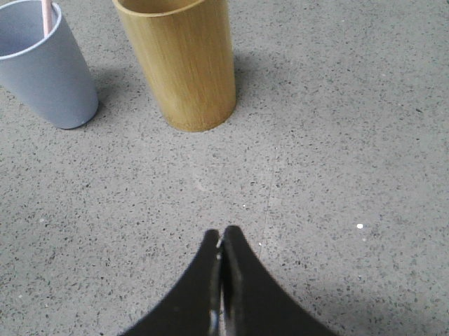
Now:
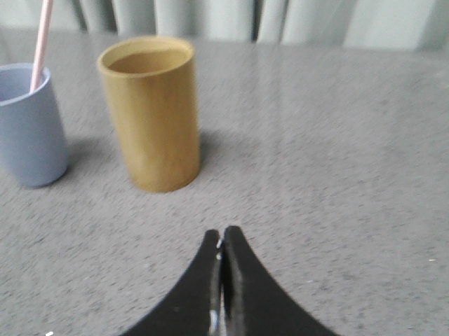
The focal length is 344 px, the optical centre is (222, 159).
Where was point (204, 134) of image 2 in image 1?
[238, 56]
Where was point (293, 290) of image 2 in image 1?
[341, 236]
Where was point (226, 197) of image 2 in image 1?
[268, 134]
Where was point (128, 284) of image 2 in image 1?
[177, 231]
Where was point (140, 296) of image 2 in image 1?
[190, 242]
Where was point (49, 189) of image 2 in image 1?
[84, 130]
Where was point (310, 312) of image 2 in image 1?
[360, 258]
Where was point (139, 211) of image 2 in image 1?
[179, 153]
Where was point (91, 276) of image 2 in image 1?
[141, 223]
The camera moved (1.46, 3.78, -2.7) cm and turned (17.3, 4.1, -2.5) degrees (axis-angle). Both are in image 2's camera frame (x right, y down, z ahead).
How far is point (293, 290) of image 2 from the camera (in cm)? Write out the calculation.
Same point in image 1: (341, 236)
Lens distortion: small
With the camera's turn undone = (341, 236) rotated by (-17.3, -4.1, 2.5) degrees = (321, 359)
Shift in y = 359 - 290 = 69 px
Pixels from centre = 359 - 159 = 200 px
Depth = (focal length * move down - pixels from centre * move ahead) / shift = (344 * 3.78 - 200 * (-2.7)) / 69 = (1300.32 - (-540)) / 69 = 1840.32 / 69 = 26.7 cm
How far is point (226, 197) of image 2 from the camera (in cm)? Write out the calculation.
Same point in image 1: (268, 134)
Lens distortion: small
With the camera's turn undone = (268, 134) rotated by (-17.3, -4.1, 2.5) degrees = (243, 241)
Shift in y = 241 - 197 = 44 px
Pixels from centre = 241 - 159 = 82 px
Depth = (focal length * move down - pixels from centre * move ahead) / shift = (344 * 3.78 - 82 * (-2.7)) / 44 = (1300.32 - (-221.4)) / 44 = 1521.72 / 44 = 34.6 cm
